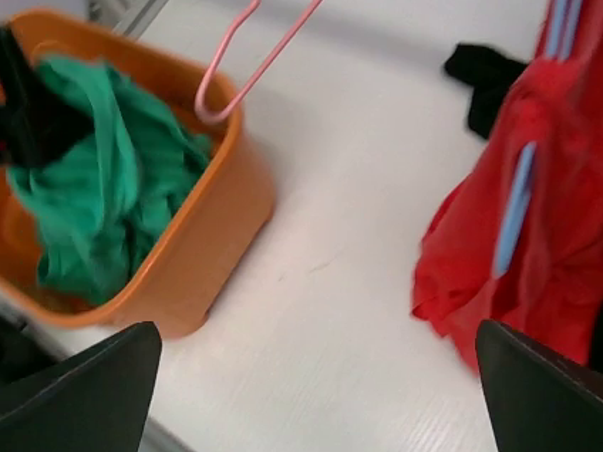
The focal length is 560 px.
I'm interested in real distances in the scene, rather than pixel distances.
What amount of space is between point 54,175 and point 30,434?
1.611 ft

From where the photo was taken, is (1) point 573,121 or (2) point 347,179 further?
(2) point 347,179

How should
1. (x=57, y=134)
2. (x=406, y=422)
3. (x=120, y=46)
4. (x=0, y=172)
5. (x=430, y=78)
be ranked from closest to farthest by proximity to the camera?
(x=57, y=134) → (x=406, y=422) → (x=120, y=46) → (x=430, y=78) → (x=0, y=172)

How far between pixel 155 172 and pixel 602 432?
1.680 feet

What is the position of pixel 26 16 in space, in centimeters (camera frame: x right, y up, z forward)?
(-31.4, 23.8, 66.1)

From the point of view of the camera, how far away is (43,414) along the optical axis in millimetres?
90

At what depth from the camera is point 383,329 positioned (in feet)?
1.826

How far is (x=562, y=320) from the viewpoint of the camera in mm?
466

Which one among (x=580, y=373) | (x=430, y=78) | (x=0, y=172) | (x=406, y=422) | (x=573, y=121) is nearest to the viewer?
(x=580, y=373)

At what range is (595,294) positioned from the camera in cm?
45.8

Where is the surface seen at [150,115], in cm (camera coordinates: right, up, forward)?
(-14.2, 10.3, 53.7)

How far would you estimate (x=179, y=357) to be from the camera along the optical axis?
0.610m

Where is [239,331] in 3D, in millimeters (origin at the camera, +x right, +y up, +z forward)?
(-67, -116, 601)

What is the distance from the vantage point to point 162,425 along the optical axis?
583 millimetres

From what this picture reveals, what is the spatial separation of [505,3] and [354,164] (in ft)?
0.888

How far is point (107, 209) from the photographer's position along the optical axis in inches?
20.53

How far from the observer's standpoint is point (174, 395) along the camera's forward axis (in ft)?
1.946

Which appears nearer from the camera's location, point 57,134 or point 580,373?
point 580,373

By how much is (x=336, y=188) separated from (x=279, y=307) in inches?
5.97

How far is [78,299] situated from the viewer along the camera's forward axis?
2.013 feet

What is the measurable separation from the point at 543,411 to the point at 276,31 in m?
0.731

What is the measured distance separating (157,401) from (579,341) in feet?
1.409

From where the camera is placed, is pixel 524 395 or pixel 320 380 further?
pixel 320 380
